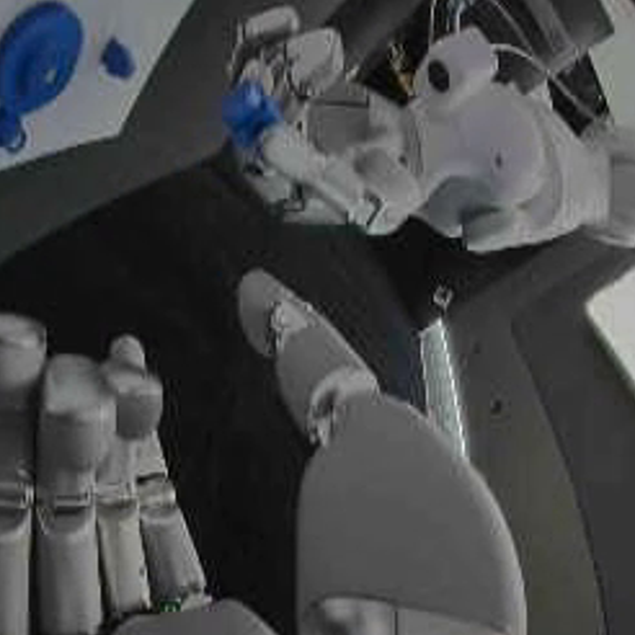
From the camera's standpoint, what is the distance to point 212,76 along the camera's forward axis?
17.09 inches

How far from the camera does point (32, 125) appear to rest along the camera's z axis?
179 mm

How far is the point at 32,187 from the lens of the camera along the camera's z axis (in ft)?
0.77

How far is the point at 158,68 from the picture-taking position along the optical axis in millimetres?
301

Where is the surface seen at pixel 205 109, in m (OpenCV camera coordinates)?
(-0.159, -0.271, 0.509)

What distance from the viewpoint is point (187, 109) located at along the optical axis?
44.3cm

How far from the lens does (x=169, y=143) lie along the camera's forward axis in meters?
0.48

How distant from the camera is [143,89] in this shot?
0.30m

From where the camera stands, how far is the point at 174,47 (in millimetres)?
296

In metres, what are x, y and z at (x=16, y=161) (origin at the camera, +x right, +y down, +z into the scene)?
(-0.207, -0.107, 0.185)

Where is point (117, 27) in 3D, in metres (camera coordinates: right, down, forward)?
(-0.124, -0.175, 0.194)

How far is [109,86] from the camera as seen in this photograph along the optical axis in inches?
9.34
